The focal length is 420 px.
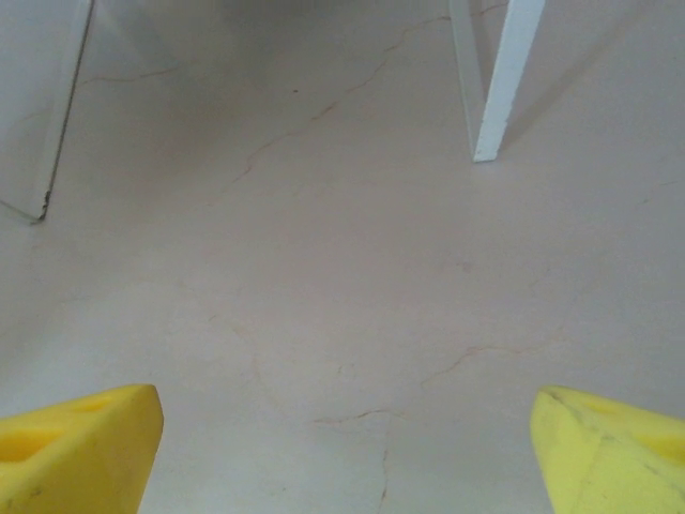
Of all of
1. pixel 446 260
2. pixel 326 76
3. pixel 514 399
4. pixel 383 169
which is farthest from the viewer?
pixel 326 76

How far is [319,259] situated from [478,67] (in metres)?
0.150

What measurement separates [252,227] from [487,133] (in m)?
0.135

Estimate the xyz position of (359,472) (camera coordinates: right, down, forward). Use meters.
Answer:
(0.008, 0.098, 0.191)

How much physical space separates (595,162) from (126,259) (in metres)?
0.269

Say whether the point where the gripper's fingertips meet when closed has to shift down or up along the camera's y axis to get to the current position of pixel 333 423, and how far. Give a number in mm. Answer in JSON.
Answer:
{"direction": "down", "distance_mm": 46}

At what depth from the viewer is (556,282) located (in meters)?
0.204

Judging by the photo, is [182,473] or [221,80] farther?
[221,80]

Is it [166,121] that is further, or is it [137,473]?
[166,121]

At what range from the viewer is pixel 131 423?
0.269 feet

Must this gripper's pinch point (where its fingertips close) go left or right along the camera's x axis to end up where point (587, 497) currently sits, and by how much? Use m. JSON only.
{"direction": "right", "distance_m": 0.042}

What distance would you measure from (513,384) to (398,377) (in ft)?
0.172

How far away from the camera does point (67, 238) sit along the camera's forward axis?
0.858 feet

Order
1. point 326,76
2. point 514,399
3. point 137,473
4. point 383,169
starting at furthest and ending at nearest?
point 326,76 > point 383,169 > point 514,399 > point 137,473

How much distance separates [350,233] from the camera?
0.756 feet

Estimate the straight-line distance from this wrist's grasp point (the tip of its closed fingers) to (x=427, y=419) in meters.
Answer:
0.115

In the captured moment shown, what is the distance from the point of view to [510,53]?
0.156m

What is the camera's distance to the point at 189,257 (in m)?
0.242

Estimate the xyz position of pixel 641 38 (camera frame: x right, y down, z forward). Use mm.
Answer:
(174, -126, 240)

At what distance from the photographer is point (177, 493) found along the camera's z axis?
201 millimetres

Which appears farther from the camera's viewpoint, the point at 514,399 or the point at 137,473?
the point at 514,399

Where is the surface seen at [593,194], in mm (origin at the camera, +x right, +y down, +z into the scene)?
(130, -32, 215)

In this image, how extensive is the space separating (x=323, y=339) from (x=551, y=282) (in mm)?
116

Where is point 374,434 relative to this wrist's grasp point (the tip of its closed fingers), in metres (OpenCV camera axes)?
(0.014, 0.049, 0.101)

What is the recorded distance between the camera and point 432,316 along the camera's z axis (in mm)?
209

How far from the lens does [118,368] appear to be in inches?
8.94

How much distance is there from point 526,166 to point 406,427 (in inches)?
5.88
